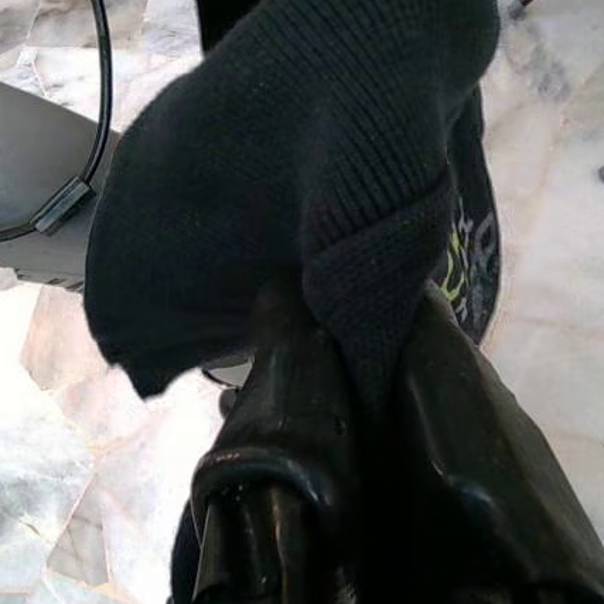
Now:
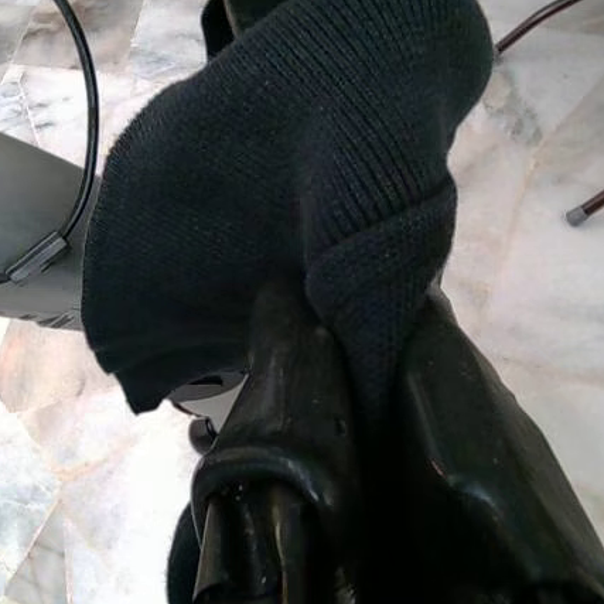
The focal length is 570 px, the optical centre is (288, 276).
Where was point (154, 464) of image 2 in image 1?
[186, 437]
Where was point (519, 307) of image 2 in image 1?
[551, 268]
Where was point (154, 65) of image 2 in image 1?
[168, 39]
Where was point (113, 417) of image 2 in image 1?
hidden
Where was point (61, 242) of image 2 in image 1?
[83, 186]
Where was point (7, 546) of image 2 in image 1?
[46, 519]
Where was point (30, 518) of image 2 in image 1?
[67, 492]
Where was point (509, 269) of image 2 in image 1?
[540, 229]
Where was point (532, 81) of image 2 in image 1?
[558, 34]
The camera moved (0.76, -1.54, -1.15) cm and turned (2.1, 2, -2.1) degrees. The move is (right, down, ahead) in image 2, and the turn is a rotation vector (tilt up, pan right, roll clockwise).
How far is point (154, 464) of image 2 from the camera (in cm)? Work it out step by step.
Same point in image 1: (186, 437)
Lens distortion: small
Without the rotation = (186, 437) rotated by (-2.1, -2, 2.1) degrees = (158, 457)
Disparity in y = 457 - 464 = -7 px, too small to triangulate
Depth by eye: about 86.0 cm
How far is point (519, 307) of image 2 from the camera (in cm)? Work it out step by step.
Same point in image 1: (551, 268)
Lens distortion: small
Without the rotation = (551, 268) rotated by (-2.1, -2, 2.1) degrees = (527, 298)
Disparity in y = 298 - 307 = -9 px, too small to triangulate
Depth by eye: about 86.6 cm
